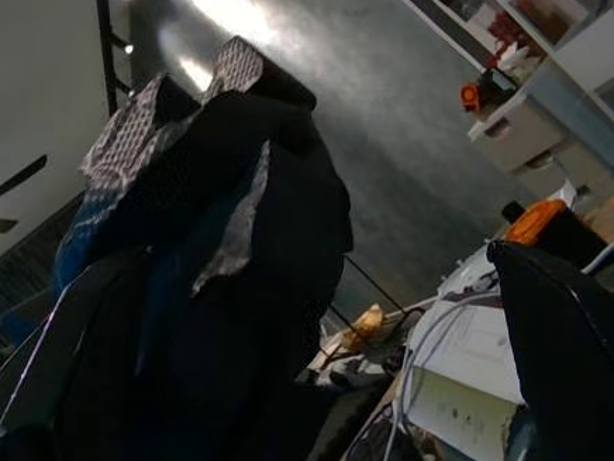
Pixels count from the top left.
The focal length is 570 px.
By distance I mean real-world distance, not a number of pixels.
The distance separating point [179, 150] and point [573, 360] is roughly 75 mm.
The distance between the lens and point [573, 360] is 83 mm.
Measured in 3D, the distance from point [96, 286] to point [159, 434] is 35 mm.
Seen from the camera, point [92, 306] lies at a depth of 81 mm.
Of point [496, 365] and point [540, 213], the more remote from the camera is point [540, 213].
